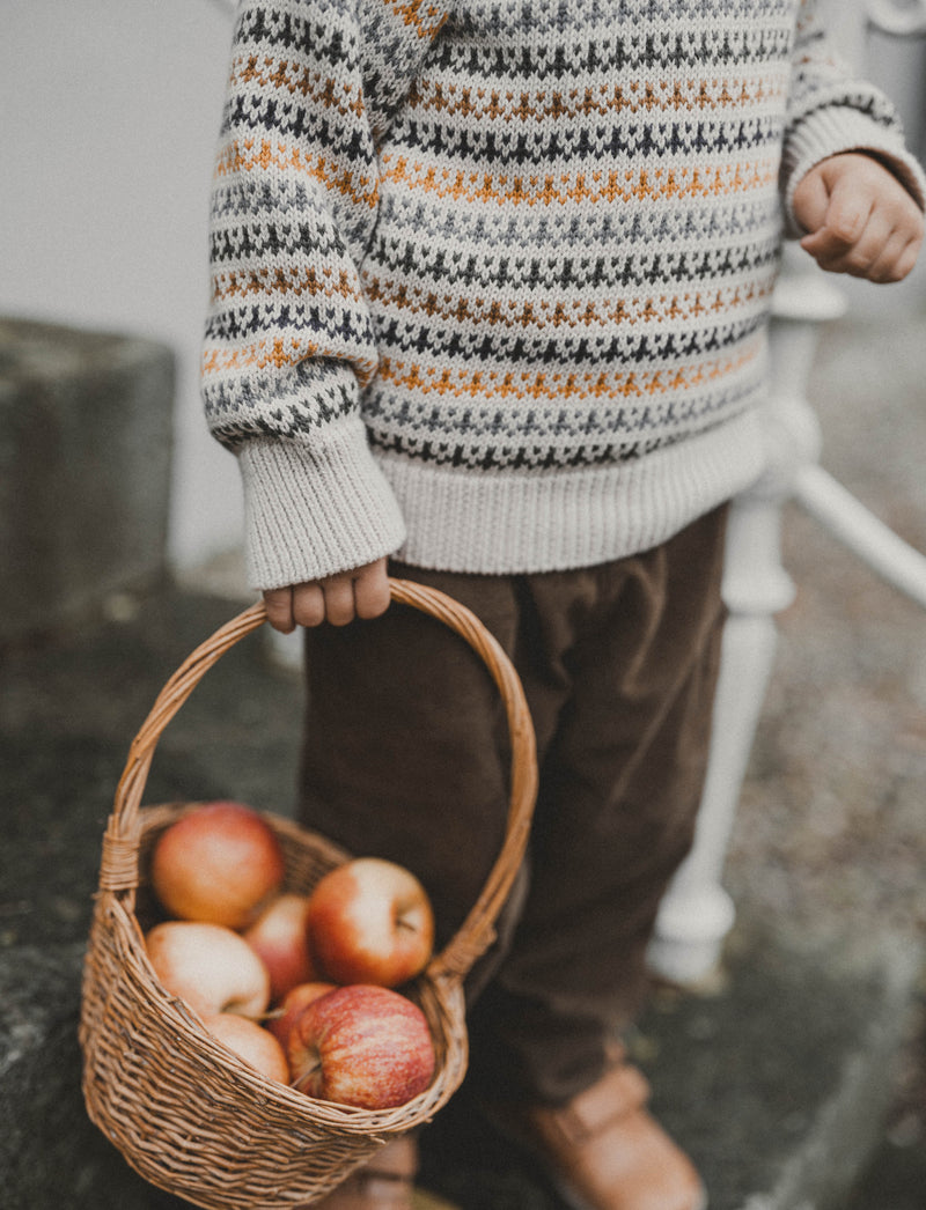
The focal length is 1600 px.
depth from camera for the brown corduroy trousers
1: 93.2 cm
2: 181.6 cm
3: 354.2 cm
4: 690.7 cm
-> 1: 93.2 cm
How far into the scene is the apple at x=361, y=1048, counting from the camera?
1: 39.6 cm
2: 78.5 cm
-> 2: 78.5 cm
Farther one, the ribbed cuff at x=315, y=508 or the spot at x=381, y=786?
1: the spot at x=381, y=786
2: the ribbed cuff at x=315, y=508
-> 1: the spot at x=381, y=786
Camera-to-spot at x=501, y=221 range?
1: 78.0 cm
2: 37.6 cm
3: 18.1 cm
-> 1: 78.0 cm
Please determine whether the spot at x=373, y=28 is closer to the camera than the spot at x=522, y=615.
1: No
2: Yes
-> 2: Yes
